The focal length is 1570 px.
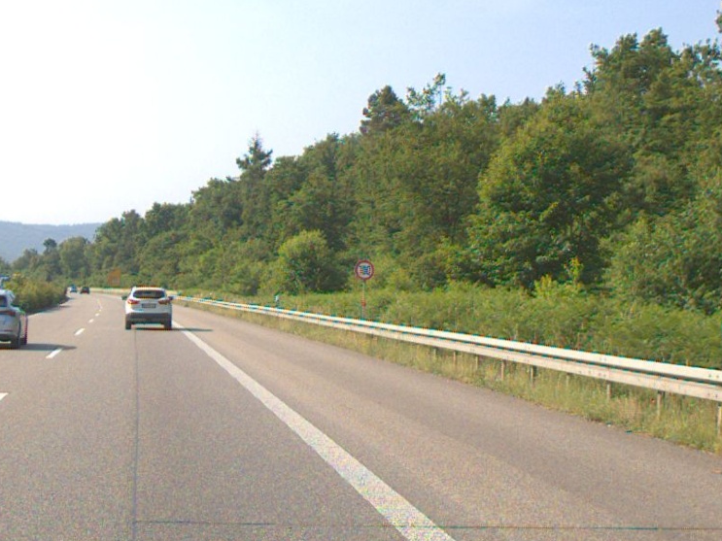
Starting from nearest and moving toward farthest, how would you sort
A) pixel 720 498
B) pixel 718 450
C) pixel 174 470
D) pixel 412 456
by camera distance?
pixel 720 498, pixel 174 470, pixel 412 456, pixel 718 450

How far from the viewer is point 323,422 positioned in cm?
1871

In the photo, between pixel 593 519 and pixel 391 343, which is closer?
pixel 593 519

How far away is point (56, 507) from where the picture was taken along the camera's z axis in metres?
11.0

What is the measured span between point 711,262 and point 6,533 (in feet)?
186

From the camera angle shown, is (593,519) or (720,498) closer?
(593,519)

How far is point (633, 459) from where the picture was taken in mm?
15139

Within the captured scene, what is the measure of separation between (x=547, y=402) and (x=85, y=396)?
21.6 feet

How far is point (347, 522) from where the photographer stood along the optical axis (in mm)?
10578

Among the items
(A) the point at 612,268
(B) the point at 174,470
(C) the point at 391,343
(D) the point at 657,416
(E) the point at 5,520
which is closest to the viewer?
(E) the point at 5,520

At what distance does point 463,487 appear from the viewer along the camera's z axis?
1272cm

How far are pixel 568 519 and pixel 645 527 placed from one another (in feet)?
1.74

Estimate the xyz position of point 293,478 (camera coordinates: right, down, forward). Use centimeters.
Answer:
(-56, 164, 1295)

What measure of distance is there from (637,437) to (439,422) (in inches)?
97.8

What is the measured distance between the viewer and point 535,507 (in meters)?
11.7

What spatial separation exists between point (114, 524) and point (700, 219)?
58.1 meters

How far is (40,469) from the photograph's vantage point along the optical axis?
13.3 metres

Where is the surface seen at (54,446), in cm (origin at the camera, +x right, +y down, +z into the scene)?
(-301, 165, 1524)

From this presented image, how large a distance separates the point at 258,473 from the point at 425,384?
530 inches

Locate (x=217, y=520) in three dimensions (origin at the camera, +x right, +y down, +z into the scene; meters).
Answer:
(-0.96, 1.61, 10.51)

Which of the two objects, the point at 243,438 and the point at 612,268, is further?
the point at 612,268

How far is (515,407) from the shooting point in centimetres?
2188

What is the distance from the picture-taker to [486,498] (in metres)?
12.1
